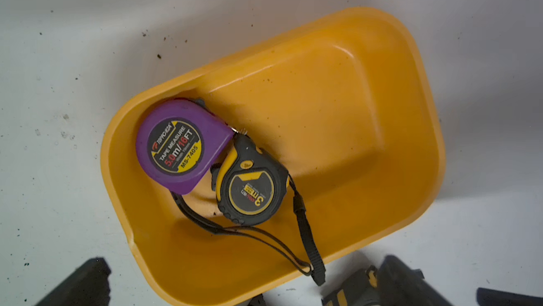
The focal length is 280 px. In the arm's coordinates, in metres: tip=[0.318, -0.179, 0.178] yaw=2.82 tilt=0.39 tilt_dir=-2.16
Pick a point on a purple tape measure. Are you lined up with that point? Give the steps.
Purple tape measure: pixel (172, 144)
Spot straight below the gripper: (225, 162)
Error right in the picture ≈ -0.042 m
Error up in the picture ≈ 0.016 m
Picture right, in the arm's axes = (cos(yaw), sin(yaw)) = (cos(2.82), sin(2.82)) = (-0.949, 0.316)
Picture up, in the arm's axes = (-sin(yaw), cos(yaw)) = (-0.316, -0.949)
Move = error right * picture right + error up * picture up = -0.042 * (-0.949, 0.316) + 0.016 * (-0.316, -0.949) = (0.035, -0.028) m
Target = tip + move = (0.318, -0.179) + (0.035, -0.028) = (0.353, -0.207) m
Length of the move = sqrt(0.035^2 + (-0.028)^2) = 0.045 m
Lined up (within 0.02 m)? 0.045 >= 0.02, so no
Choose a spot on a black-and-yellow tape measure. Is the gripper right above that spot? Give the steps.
Black-and-yellow tape measure: pixel (251, 189)
Spot straight below the gripper: (225, 162)
Error right in the picture ≈ 0.022 m
Error up in the picture ≈ -0.021 m
Picture right, in the arm's axes = (cos(yaw), sin(yaw)) = (cos(2.82), sin(2.82)) = (-0.949, 0.316)
Picture up, in the arm's axes = (-sin(yaw), cos(yaw)) = (-0.316, -0.949)
Move = error right * picture right + error up * picture up = 0.022 * (-0.949, 0.316) + (-0.021) * (-0.316, -0.949) = (-0.014, 0.027) m
Target = tip + move = (0.318, -0.179) + (-0.014, 0.027) = (0.304, -0.152) m
Length of the move = sqrt((-0.014)^2 + 0.027^2) = 0.030 m
Lined up (within 0.02 m)? 0.030 >= 0.02, so no
